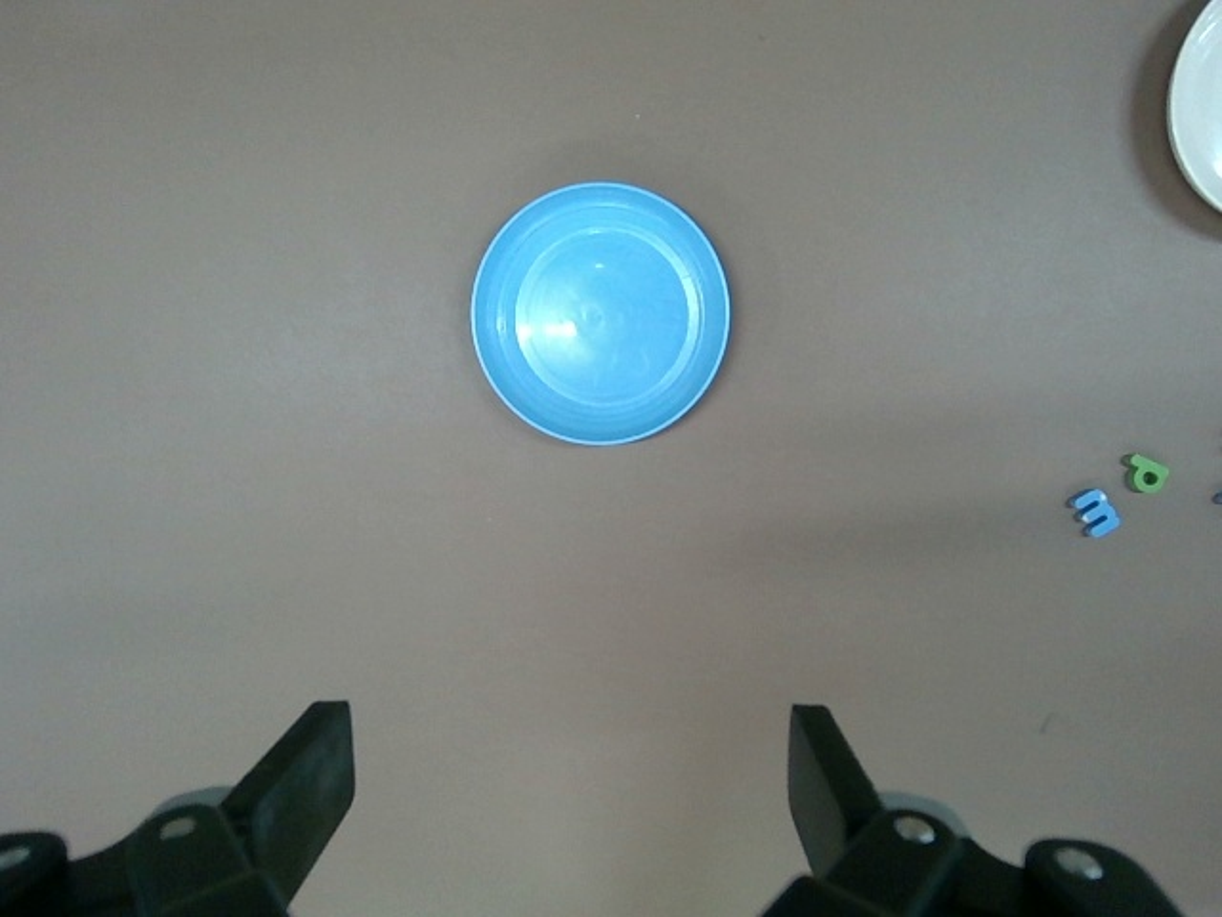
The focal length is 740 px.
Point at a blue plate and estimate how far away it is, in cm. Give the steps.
Position in the image: (600, 300)
Edges: (600, 184), (600, 444)
Apparent span = 444 − 184 = 260 px
Actual span ≈ 19.9 cm
Distance = focal length × actual span ÷ apparent span = 740 × 19.9 ÷ 260 = 56.6 cm
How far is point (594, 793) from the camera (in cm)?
64.2
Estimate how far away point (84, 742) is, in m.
0.658
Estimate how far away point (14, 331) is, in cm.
61.8
